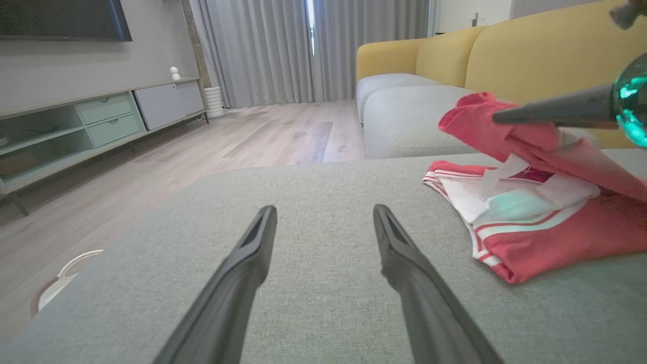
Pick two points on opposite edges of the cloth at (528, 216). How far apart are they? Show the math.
Actual span ≈ 11.6 cm
Opposite edges: (501, 276), (562, 145)
Span in the image = √((562 − 501)² + (276 − 145)²) = 145 px
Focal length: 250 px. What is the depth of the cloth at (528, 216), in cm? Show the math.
Depth = focal length × actual span / span in the image = 250 × 11.6 / 145 = 20.0 cm
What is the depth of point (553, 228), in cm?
20.1
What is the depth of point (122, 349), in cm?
17.9
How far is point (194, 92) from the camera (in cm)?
254.5
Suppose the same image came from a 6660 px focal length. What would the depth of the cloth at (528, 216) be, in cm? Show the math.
Depth = focal length × actual span / span in the image = 6660 × 11.6 / 145 = 532.8 cm
